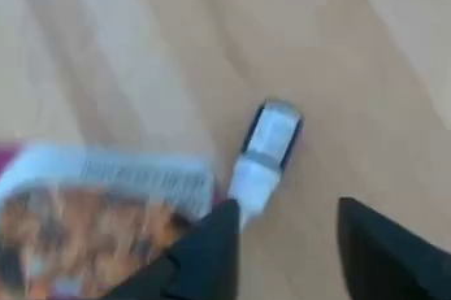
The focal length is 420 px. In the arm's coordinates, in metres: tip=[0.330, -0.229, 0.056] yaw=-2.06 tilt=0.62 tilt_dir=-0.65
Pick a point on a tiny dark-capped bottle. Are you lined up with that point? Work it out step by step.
Tiny dark-capped bottle: at (264, 148)
Going straight down, the gripper lands at: (256, 226)
Gap right in the picture ~ 0.002 m
Gap up in the picture ~ 0.027 m
Picture right, in the arm's axes = (cos(yaw), sin(yaw)) = (cos(-2.06), sin(-2.06)) = (-0.470, -0.883)
Picture up, in the arm's axes = (-sin(yaw), cos(yaw)) = (0.883, -0.470)
Move = gap right * picture right + gap up * picture up = 0.002 * (-0.470, -0.883) + 0.027 * (0.883, -0.470) = (0.023, -0.014) m
Target = tip + move = (0.330, -0.229) + (0.023, -0.014) = (0.353, -0.243) m
Length of the move = sqrt(0.023**2 + (-0.014)**2) = 0.027 m
Lined up (within 0.02 m)? 0.027 >= 0.02, so no
